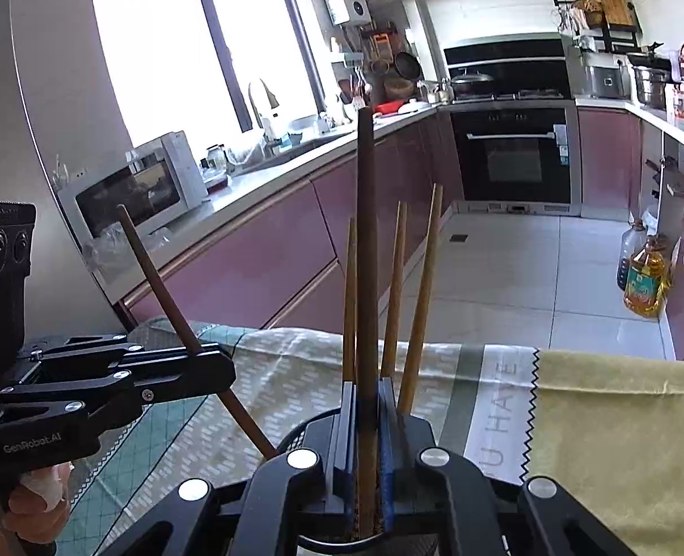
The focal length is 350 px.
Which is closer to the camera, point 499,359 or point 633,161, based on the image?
point 499,359

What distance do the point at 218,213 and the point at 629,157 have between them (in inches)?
87.12

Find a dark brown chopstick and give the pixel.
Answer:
(163, 289)

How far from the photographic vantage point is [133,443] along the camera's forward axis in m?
0.336

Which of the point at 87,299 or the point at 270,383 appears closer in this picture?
the point at 270,383

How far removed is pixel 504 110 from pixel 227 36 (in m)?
1.684

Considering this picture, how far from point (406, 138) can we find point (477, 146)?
614mm

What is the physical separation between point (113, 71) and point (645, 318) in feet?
8.173

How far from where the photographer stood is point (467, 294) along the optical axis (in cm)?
159.6

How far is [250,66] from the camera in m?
1.701

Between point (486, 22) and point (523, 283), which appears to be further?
point (486, 22)

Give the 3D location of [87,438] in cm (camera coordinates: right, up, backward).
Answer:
(-9.2, -5.4, -8.9)

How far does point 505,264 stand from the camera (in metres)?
1.712

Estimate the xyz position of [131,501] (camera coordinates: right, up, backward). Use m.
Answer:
(-0.229, -0.227, -0.260)

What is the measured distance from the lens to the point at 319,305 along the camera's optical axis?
1.207 m

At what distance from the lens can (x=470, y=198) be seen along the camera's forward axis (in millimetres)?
2291

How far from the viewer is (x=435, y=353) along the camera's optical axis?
31.4 centimetres

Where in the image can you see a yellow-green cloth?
(674, 453)

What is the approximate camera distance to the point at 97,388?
10.1 centimetres
